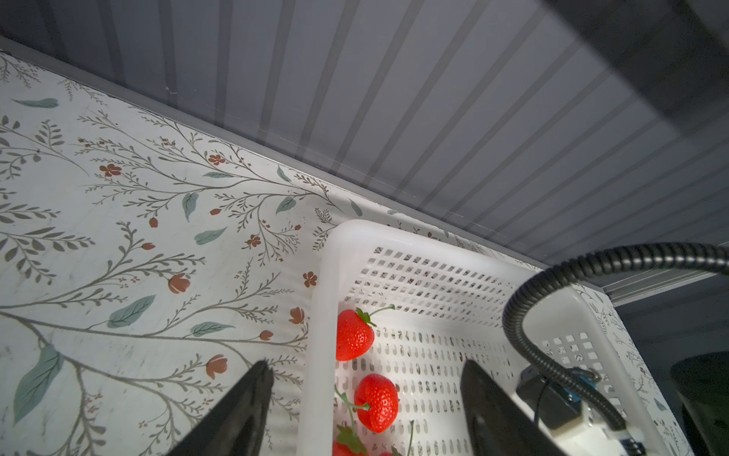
Question: How far is the white basket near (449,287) displaced sideways from the gripper fingers in cm? Return JSON. Use signs: + is right.
Answer: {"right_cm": 9.2}

Question: Please report the distance between the lens and the strawberry near (376,391). Use cm. Return JSON.
Answer: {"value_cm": 21.3}

Question: Along the gripper's pointing direction, how far is the fingertip plane from the white basket in cm? Return JSON.
Answer: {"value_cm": 15.6}

Question: What would it take, sideways and vertically, for the arm to point at the strawberry near (376,391) in cm? Return JSON. Positive means right and up.
Answer: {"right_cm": 1.0, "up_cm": -12.2}

